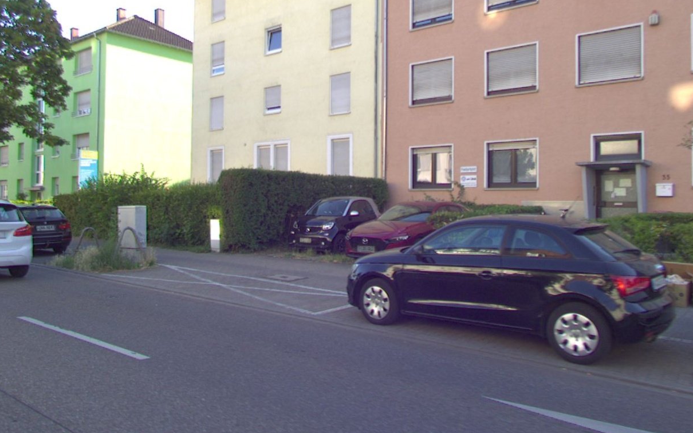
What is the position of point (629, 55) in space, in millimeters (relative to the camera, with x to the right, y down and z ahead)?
(7992, -4469, 16560)

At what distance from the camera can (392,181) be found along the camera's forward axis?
2139 centimetres

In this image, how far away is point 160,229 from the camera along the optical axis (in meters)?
18.0

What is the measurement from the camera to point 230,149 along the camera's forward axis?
27.1 meters

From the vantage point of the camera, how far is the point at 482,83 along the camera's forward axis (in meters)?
19.2

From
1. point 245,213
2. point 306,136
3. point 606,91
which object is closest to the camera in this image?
point 245,213

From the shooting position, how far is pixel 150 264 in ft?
42.8

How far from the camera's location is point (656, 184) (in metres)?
16.1

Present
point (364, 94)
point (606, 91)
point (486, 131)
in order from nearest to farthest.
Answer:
point (606, 91) < point (486, 131) < point (364, 94)

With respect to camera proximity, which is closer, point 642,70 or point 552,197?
point 642,70

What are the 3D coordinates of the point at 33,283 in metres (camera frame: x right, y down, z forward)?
(-5.82, 1.21, 10.34)

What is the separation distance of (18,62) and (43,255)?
14.7m

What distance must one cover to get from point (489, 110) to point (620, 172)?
14.3ft

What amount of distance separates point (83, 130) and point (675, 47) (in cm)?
3272

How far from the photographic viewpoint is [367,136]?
2207 cm

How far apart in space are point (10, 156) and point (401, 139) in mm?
36004

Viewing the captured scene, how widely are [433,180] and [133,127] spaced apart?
75.9 feet

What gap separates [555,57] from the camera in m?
17.7

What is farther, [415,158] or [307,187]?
[415,158]

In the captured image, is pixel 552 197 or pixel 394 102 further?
pixel 394 102

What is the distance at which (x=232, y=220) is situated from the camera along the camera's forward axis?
15.4 metres

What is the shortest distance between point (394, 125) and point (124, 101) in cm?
2156

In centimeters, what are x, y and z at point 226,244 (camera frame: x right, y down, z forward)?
(-334, 74, 1572)
